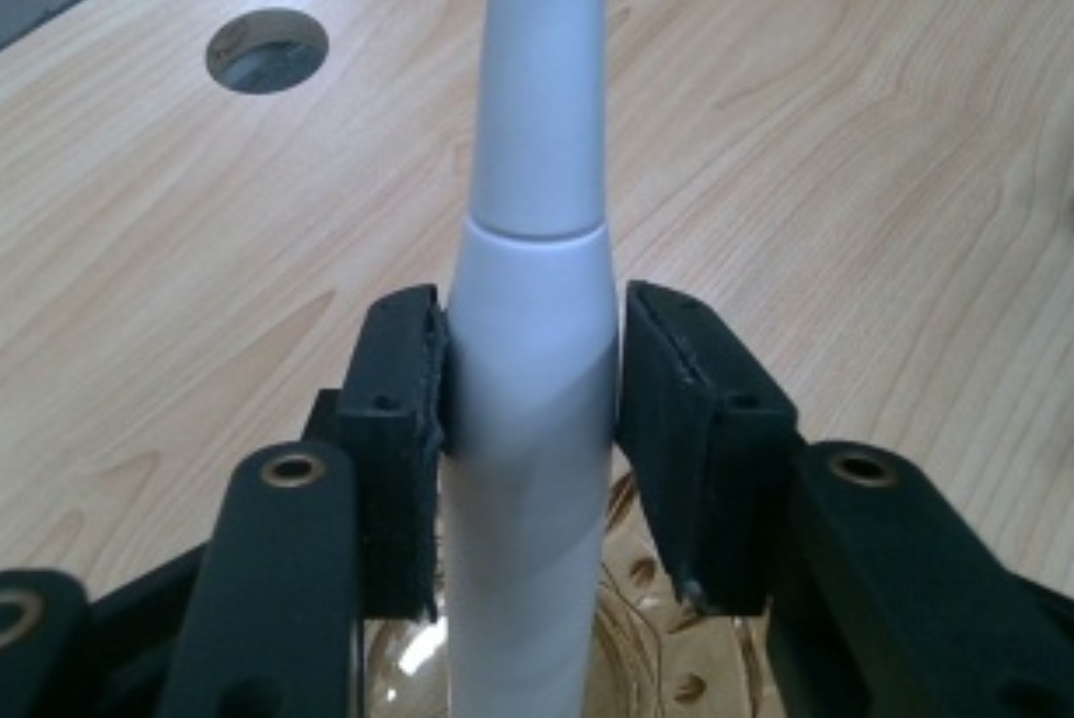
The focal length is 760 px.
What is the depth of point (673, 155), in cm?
27.4
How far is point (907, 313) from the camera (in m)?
0.239
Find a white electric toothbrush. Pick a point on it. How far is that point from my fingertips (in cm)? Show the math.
Where the fingertips would meet: at (520, 355), depth ≈ 11.4 cm
White electric toothbrush: at (533, 313), depth ≈ 8.8 cm
Forward = object depth − fingertip depth = 8.8 − 11.4 = -2.6 cm
Right of the fingertips ≈ -0.1 cm
Down from the fingertips ≈ -0.7 cm
Distance = √(forward² + right² + down²) = √((-2.6)² + (-0.1)² + (-0.7)²) = 2.7 cm
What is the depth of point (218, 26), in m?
0.313
